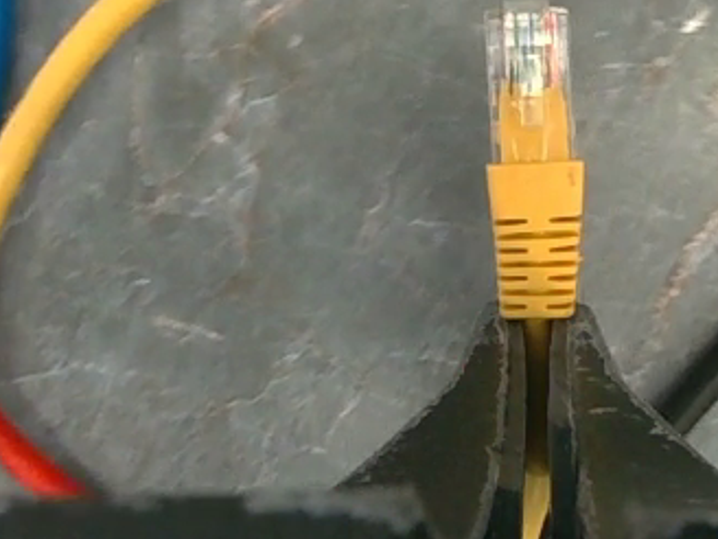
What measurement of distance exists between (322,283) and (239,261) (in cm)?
1.6

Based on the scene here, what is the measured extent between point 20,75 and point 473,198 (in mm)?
85

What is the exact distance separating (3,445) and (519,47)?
11.8 centimetres

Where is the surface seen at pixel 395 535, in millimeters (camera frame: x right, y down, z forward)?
(1, 10, 36)

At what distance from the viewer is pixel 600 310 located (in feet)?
0.54

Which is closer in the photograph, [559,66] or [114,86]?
[559,66]

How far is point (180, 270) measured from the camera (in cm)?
18.2

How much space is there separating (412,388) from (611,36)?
0.07 m

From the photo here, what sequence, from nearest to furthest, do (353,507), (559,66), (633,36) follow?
(353,507)
(559,66)
(633,36)

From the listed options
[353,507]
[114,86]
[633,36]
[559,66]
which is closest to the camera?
[353,507]

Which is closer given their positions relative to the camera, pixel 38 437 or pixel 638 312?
pixel 638 312

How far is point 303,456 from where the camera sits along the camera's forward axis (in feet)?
0.59

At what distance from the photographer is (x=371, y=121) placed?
0.564 ft

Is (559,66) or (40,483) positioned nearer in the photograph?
(559,66)

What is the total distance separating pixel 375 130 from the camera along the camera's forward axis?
172mm

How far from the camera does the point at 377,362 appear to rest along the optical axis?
17.6 centimetres

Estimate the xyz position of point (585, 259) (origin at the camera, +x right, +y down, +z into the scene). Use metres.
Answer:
(0.040, -0.002, 0.166)

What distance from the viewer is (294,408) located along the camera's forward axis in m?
0.18

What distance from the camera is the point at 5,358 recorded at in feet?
0.63

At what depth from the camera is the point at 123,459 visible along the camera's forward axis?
7.39 inches

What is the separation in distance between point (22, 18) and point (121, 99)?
0.02m

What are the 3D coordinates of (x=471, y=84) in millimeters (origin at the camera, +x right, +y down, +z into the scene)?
(20, -33, 167)

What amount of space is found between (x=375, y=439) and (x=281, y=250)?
0.04 m
